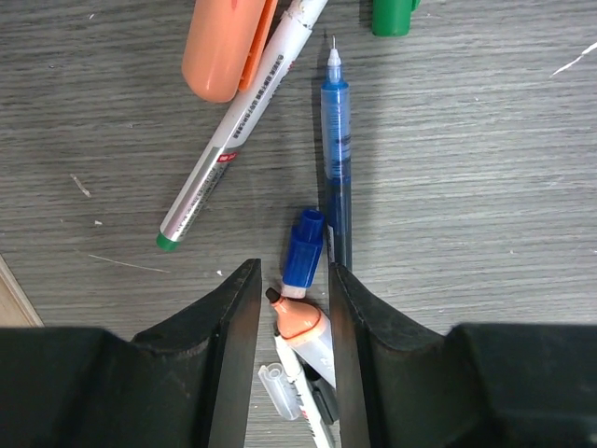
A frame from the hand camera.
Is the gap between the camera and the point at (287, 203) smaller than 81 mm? no
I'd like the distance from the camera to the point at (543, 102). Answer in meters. It's about 0.12 m away.
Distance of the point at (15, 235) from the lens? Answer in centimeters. Depth: 16 cm.
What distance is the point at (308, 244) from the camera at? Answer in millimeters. The depth is 145 mm.
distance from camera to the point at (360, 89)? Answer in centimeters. About 12 cm from the camera.
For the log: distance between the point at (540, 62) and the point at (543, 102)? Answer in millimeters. The distance is about 14 mm.
